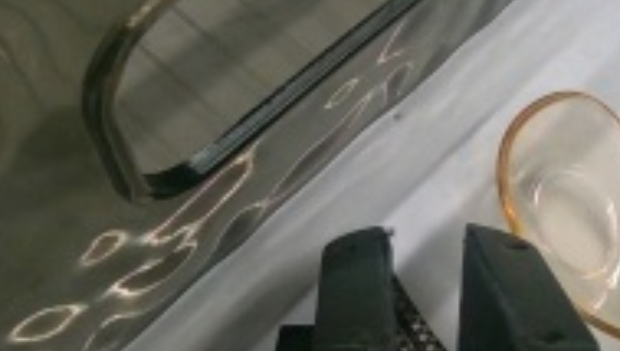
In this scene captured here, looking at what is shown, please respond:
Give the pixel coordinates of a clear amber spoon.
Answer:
(595,221)

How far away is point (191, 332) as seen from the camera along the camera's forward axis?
0.111m

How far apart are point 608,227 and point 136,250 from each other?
80mm

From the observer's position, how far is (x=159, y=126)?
0.421 feet

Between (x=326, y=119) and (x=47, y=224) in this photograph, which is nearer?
(x=47, y=224)

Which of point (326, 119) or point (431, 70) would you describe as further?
point (431, 70)

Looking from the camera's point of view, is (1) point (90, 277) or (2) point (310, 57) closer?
(1) point (90, 277)

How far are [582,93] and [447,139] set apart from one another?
28mm

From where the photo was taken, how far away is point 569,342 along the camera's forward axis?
67 millimetres

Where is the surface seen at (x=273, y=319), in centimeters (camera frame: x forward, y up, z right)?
(11.2, -2.3, -0.6)

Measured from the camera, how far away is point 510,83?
13.5 cm

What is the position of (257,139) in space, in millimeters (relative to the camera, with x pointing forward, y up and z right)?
(95, 5, -7)

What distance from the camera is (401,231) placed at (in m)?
0.120

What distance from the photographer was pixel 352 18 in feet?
0.463

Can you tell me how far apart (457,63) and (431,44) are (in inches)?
0.59

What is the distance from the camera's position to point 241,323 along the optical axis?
0.112 m

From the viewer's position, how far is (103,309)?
3.71 inches

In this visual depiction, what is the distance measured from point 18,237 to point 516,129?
3.30 inches
